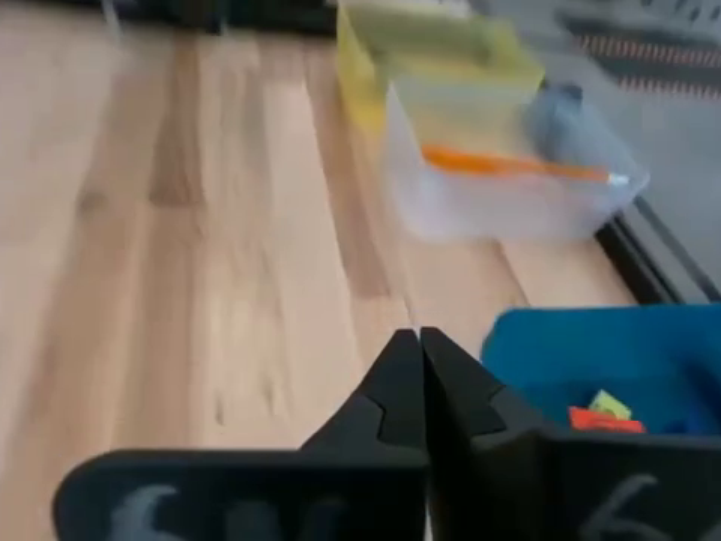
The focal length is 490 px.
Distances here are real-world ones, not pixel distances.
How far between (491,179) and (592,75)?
3.192 metres

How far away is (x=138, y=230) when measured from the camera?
1.061 ft

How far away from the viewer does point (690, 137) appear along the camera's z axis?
2697 mm

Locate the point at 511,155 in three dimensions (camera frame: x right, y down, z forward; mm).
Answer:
(145, -110, 469)

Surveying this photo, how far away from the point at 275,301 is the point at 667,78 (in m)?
3.807

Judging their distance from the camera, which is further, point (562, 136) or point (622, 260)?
point (562, 136)

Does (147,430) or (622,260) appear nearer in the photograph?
(147,430)

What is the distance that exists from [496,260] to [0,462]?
1.065 ft

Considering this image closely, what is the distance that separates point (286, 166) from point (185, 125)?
94 millimetres

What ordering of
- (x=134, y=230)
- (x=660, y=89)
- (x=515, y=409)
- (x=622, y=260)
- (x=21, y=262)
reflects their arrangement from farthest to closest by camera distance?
(x=660, y=89) > (x=622, y=260) > (x=134, y=230) > (x=21, y=262) > (x=515, y=409)

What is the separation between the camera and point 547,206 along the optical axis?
355 millimetres

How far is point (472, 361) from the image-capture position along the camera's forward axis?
0.287ft

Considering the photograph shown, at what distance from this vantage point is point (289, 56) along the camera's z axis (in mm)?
526

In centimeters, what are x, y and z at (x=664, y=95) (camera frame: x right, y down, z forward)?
(188.8, -108.8, 302.0)

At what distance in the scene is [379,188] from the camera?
1.327ft

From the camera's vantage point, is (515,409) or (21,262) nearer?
(515,409)

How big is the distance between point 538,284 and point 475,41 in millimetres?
321

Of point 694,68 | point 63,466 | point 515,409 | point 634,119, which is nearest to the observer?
point 515,409

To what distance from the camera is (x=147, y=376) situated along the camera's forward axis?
25.8 cm

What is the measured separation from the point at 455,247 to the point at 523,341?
12.4 cm

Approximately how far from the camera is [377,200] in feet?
1.292

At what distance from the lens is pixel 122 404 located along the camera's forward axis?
0.807ft

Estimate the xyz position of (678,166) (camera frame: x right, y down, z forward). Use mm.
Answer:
(1604, -528, 2456)
